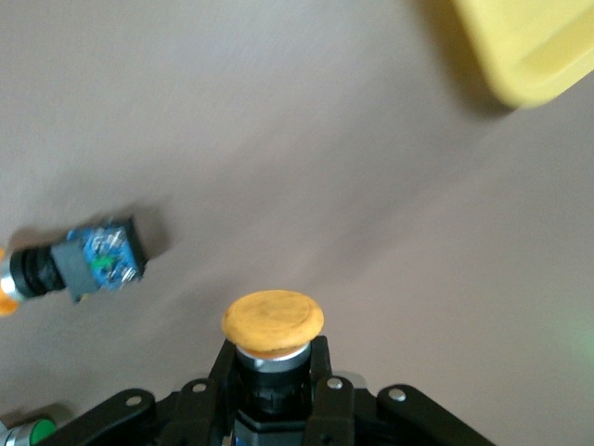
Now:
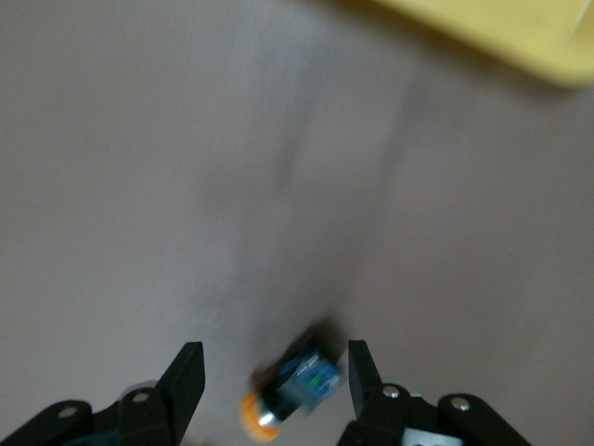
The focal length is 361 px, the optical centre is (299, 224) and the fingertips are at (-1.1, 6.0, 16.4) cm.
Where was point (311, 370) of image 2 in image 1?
[108, 244]
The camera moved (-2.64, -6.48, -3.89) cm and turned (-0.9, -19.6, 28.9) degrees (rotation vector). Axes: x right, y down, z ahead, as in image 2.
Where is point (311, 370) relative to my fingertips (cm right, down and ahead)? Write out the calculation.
Same point in image 1: (108, 244)
Lens distortion: small
With the camera's turn undone = (108, 244) rotated by (0.9, 19.6, -28.9) degrees = (270, 289)
Disparity in y = 289 - 370 = -81 px
Pixels from centre = 289 - 224 = 65 px
Depth = (focal length * move down - pixels from centre * move ahead) / disparity = (361 * (-6.48) - 65 * (-3.89)) / (-81) = (-2339.28 - (-252.85)) / (-81) = -2086.43 / (-81) = 25.8 cm
Right of the camera = (x - centre x) * depth / focal length = (311 - 299) * 25.8 / 361 = 0.9 cm
Down from the camera = (y - centre y) * depth / focal length = (370 - 224) * 25.8 / 361 = 10.4 cm
From the fingertips = (right, down, depth) - fingertips = (0.9, 10.4, 25.8) - (-1.1, 6.0, 16.4) = (2.0, 4.4, 9.4) cm
If I closed now, would that point be between the fingertips? no
